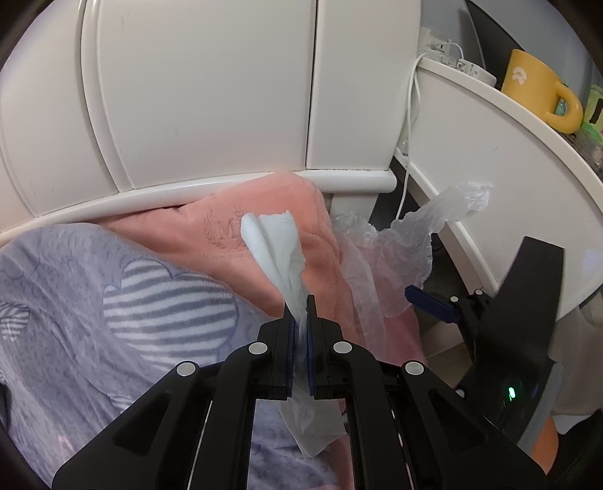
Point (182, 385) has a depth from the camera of 5.5 cm.
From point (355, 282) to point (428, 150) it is 17.3 cm.
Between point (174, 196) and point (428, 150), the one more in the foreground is point (428, 150).
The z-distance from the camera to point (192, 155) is 23.5 cm.
